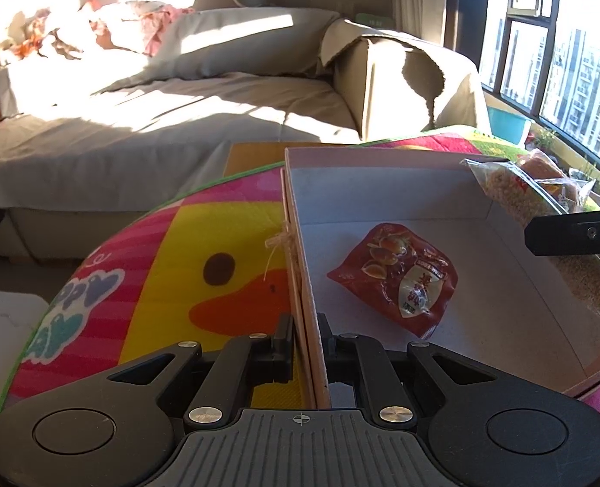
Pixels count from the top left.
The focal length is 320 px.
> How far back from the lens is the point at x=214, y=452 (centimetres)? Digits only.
5
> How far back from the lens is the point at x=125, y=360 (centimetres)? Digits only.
16
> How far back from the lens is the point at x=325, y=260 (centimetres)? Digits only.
22
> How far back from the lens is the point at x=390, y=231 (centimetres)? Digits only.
23
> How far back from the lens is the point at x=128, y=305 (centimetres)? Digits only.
19
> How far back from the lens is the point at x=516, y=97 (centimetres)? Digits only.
250
